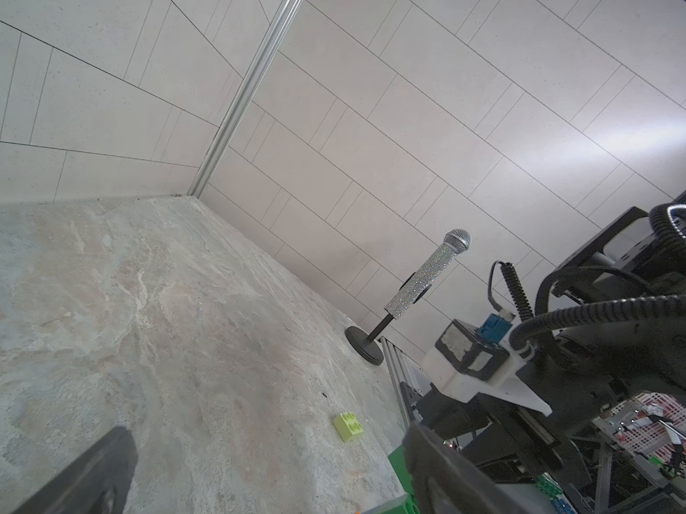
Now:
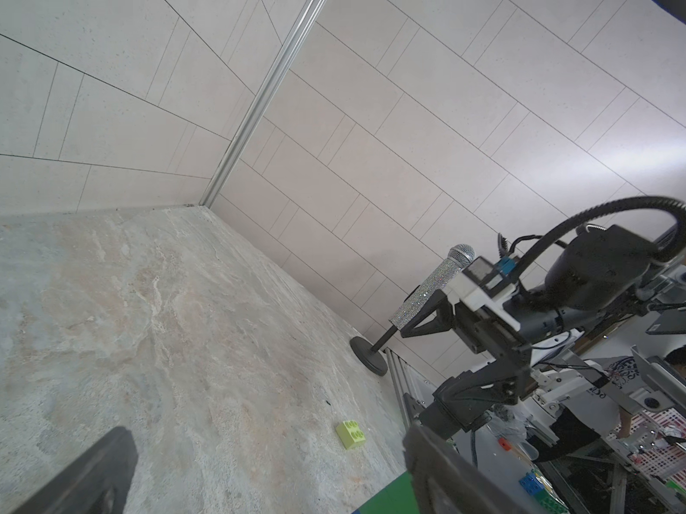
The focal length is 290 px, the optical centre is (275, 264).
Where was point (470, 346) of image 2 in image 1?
moved
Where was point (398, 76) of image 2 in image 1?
[391, 57]
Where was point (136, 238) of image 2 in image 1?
[120, 229]
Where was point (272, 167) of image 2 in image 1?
[262, 154]
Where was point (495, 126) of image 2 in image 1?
[490, 108]
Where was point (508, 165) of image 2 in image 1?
[503, 148]
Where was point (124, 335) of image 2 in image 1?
[105, 331]
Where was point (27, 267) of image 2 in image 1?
out of view
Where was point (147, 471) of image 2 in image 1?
hidden
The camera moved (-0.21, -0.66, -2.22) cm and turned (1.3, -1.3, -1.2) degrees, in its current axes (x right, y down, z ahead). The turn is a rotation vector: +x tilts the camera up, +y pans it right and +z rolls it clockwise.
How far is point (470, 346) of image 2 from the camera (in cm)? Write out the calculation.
In image 1: it moved, so can't triangulate
Depth by eye: about 37.1 cm
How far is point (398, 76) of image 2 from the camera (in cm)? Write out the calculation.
In image 1: (391, 57)
Lens distortion: small, but non-square pixels can throw off triangulation
Depth by eye: about 72.2 cm
